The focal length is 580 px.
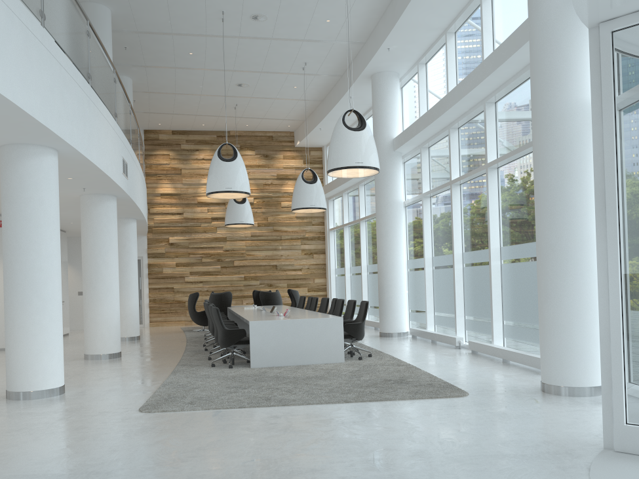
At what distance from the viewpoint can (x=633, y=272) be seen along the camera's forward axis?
4152 millimetres

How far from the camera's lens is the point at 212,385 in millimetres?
7415

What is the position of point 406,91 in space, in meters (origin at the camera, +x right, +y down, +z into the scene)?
(2.11, -3.57, 14.34)

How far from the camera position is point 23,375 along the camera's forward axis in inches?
271

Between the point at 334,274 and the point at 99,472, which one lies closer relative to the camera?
the point at 99,472

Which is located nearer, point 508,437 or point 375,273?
point 508,437

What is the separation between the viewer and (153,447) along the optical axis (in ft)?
15.2

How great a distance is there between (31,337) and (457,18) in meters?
8.98

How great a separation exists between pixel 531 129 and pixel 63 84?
6373 mm

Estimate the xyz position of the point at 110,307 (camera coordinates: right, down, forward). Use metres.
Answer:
(-3.93, 1.28, 10.85)

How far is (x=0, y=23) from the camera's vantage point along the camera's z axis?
5437mm

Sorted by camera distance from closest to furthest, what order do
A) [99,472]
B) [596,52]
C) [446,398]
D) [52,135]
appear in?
1. [99,472]
2. [596,52]
3. [446,398]
4. [52,135]

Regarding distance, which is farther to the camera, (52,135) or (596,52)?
(52,135)

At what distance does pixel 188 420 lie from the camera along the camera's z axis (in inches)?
218

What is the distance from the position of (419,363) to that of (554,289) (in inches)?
125

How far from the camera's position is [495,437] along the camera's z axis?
182 inches

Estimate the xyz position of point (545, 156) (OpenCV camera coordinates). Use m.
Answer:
(2.47, -0.90, 6.44)

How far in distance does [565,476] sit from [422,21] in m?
9.45

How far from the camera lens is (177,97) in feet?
55.0

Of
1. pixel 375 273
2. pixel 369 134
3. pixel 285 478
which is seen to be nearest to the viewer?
pixel 285 478

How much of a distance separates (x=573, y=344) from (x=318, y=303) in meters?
14.7

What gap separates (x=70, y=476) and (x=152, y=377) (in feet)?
14.5

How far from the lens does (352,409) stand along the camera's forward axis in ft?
19.0
